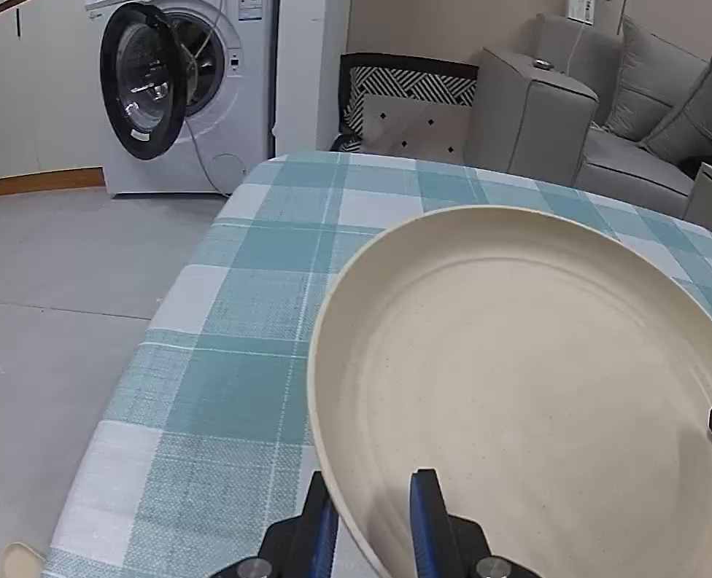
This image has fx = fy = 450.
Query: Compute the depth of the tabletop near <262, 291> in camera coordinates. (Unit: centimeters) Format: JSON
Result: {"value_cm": 30.5}
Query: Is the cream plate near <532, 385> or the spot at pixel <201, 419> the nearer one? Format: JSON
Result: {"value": "cream plate near <532, 385>"}
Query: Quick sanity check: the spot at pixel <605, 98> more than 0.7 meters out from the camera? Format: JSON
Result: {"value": true}
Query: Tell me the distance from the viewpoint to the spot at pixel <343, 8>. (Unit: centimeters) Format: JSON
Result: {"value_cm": 138.5}
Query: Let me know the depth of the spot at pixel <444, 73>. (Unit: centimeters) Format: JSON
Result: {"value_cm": 160.9}
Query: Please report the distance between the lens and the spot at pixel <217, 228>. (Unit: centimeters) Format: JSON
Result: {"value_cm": 37.0}
